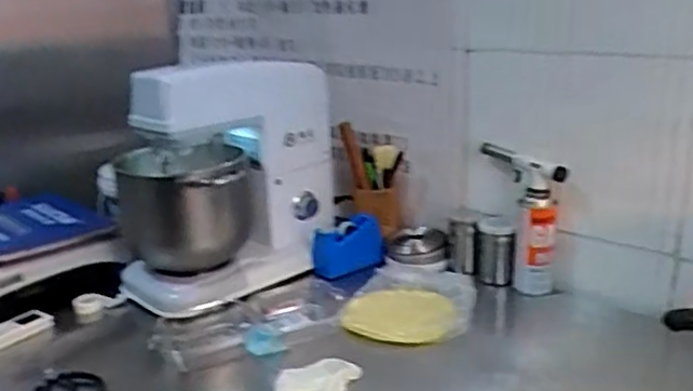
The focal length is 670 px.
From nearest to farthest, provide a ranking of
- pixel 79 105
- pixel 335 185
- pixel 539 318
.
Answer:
pixel 539 318 → pixel 335 185 → pixel 79 105

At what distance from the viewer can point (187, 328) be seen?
1.079 m

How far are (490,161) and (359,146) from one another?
262 millimetres

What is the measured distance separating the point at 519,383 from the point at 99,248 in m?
0.747

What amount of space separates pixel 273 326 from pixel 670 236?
0.625 metres

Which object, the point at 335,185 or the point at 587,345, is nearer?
the point at 587,345

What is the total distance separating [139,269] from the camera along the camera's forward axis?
1.170 meters

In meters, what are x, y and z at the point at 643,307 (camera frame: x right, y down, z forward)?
(0.471, 0.177, 1.067)

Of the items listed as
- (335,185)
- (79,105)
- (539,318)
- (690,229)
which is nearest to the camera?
(690,229)

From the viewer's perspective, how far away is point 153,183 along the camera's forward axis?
1.064 metres

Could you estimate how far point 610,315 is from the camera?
3.511 feet

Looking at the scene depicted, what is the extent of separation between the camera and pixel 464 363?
100.0cm

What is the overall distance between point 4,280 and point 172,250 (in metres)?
0.260

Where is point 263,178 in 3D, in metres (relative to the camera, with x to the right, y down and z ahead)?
(-0.148, -0.030, 1.205)

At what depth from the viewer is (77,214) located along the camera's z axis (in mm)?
1261

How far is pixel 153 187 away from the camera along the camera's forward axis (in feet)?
3.518

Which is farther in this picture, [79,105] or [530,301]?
[79,105]

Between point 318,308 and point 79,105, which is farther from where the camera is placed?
point 79,105

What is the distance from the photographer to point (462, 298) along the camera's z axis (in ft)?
3.569

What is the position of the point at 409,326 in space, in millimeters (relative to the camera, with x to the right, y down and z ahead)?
(96, 199, 1025)

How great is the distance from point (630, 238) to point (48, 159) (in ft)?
3.998

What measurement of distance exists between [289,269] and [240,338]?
0.237 m

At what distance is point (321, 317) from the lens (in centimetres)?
107.0
